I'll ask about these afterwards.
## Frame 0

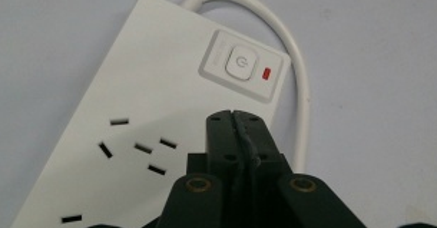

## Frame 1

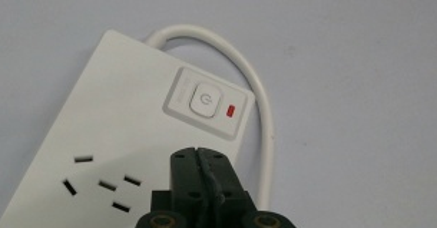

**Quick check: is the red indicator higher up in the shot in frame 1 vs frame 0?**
no

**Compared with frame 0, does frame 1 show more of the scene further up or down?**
up

